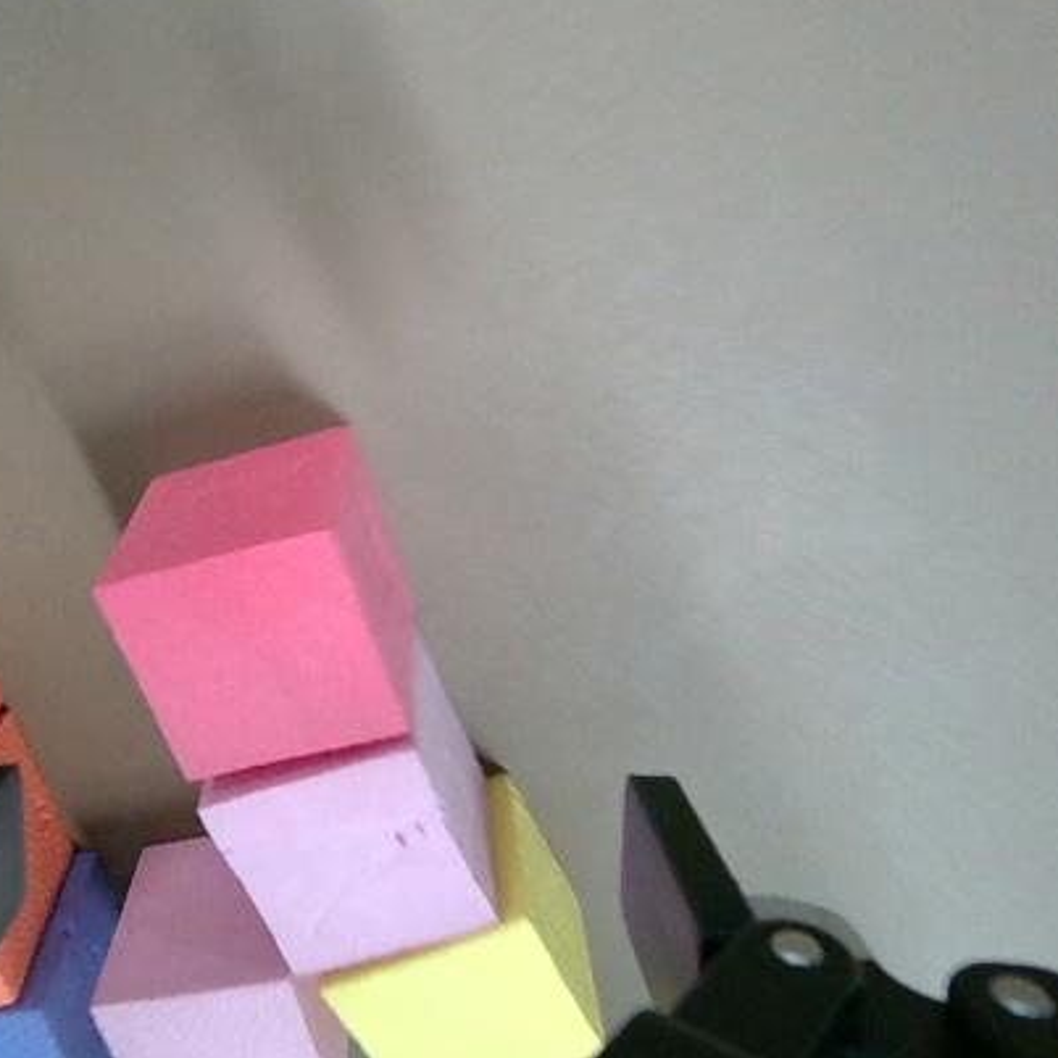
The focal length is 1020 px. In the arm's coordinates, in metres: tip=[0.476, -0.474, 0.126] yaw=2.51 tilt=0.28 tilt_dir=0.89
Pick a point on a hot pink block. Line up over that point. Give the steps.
Hot pink block: at (256, 601)
Spot straight below the gripper: (346, 614)
Error right in the image ≈ -0.020 m
Error up in the image ≈ 0.004 m
Image right, in the arm's axes = (cos(yaw), sin(yaw)) = (cos(2.51), sin(2.51)) = (-0.807, 0.590)
Image up, in the arm's axes = (-sin(yaw), cos(yaw)) = (-0.590, -0.807)
Move = error right × image right + error up × image up = -0.020 × (-0.807, 0.590) + 0.004 × (-0.590, -0.807) = (0.014, -0.015) m
New position = tip + move = (0.476, -0.474) + (0.014, -0.015) = (0.490, -0.489) m
Length of the move = √(0.014² + (-0.015)²) = 0.021 m
Lined up to begin with (within 0.02 m)? 0.021 ≥ 0.02, so no
